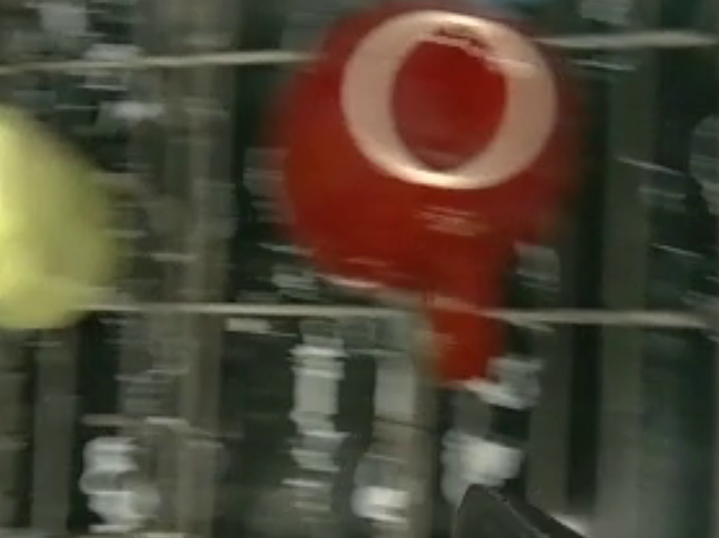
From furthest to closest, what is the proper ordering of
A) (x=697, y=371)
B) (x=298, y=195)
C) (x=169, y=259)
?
(x=169, y=259)
(x=697, y=371)
(x=298, y=195)

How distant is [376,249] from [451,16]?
0.261 ft

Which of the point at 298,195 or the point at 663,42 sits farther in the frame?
the point at 663,42

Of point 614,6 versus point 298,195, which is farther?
point 614,6

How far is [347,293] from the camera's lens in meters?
0.459

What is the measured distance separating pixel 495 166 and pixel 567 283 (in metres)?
0.129

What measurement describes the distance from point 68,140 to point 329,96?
0.630 feet

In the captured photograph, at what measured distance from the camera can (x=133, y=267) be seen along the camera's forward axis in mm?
478

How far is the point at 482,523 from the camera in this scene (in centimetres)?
14.0

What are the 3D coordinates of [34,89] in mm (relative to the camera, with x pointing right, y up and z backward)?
(-161, 90, -499)

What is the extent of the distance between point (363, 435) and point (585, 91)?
0.175m

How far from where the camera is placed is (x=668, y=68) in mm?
452

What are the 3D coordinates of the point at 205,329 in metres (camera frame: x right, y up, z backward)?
(-0.072, -0.028, -0.468)

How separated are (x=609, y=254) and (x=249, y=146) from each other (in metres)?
0.166

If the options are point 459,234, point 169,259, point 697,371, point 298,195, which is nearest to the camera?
point 459,234

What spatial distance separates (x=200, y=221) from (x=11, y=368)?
12.0 cm

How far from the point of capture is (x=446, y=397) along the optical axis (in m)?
0.447

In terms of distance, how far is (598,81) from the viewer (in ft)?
1.495

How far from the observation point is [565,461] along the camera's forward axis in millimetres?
436

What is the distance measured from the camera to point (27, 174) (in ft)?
1.146

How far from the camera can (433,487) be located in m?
0.443

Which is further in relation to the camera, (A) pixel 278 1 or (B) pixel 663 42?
(A) pixel 278 1

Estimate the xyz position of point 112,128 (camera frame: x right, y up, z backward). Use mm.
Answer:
(-120, 68, -489)
